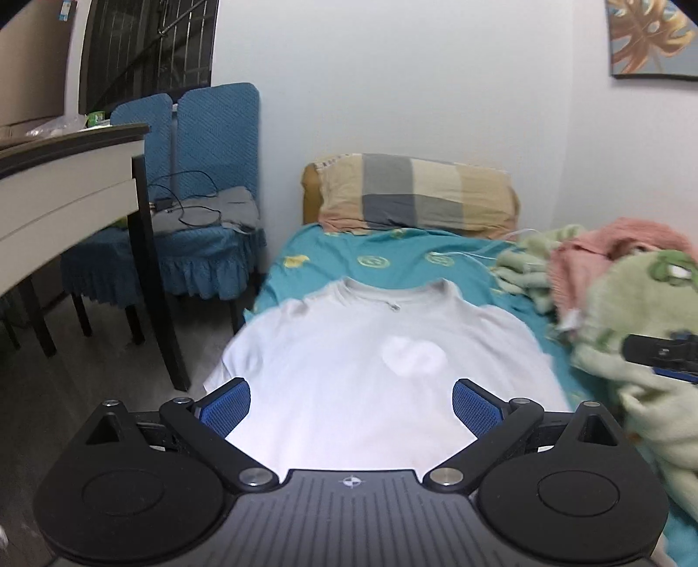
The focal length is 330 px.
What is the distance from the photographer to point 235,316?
1100 mm

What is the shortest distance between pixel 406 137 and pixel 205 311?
1077 millimetres

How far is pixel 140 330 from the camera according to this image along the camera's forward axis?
3.478 feet

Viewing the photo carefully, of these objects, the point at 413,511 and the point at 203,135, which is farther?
the point at 203,135

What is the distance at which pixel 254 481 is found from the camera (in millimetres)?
58

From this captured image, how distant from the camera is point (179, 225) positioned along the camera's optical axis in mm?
921

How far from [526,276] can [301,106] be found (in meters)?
1.02

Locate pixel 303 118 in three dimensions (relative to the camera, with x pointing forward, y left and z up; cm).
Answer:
(112.0, 18.9, 73.1)

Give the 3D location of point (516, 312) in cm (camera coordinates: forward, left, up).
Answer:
(68.0, -37.7, -1.7)

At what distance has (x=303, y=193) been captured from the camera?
1.15m

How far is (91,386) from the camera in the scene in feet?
2.74

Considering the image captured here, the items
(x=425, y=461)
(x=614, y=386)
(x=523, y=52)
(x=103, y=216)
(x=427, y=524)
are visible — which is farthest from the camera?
(x=523, y=52)

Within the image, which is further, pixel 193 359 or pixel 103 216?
pixel 193 359

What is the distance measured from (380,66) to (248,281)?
105.0 cm

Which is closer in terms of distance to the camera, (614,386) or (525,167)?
(614,386)

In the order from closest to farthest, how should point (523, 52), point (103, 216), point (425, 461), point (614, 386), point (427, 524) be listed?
1. point (427, 524)
2. point (425, 461)
3. point (614, 386)
4. point (103, 216)
5. point (523, 52)

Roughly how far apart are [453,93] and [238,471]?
54.28 inches

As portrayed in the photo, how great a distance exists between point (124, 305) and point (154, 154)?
617 millimetres

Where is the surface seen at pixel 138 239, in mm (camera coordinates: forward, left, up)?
(642, 508, 155)

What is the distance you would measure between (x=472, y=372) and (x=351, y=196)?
75.6cm

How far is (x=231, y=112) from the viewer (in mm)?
1073

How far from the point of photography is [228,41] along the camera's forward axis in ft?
3.07

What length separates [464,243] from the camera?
92.8cm
